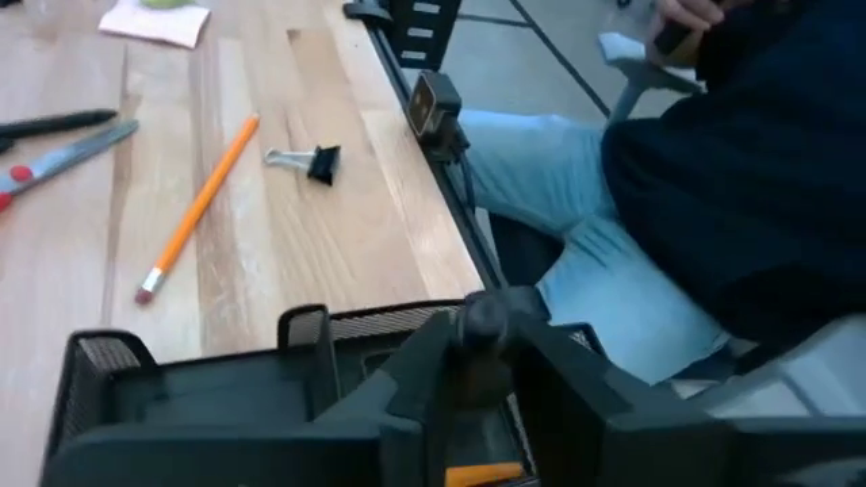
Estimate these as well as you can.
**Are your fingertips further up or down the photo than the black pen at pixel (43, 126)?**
The fingertips are further down in the photo.

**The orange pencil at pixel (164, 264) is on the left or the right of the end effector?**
Left, I think.

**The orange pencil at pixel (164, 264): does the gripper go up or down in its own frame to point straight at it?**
You'd move down.

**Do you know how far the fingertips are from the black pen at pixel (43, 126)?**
My estimate: 34.2 centimeters.

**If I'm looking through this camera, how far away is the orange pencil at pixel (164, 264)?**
About 25.3 centimeters from the camera.

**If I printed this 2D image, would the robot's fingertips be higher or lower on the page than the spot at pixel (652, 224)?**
In the 2D image, the robot's fingertips appear lower than the spot at pixel (652, 224).

